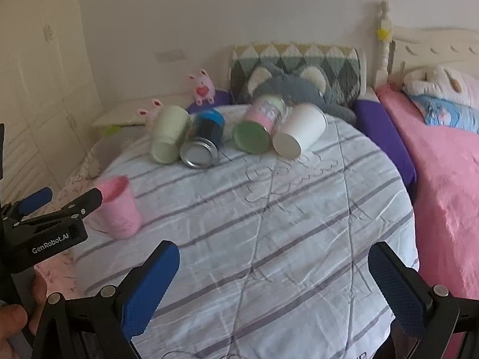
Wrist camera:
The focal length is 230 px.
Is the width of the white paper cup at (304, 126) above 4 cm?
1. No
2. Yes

2

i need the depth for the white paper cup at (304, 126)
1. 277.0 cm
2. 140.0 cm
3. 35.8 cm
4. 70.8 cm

3

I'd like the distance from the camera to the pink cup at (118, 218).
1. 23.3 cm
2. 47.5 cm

1

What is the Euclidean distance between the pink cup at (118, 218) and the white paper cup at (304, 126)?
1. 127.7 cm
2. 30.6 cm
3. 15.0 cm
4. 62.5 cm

2

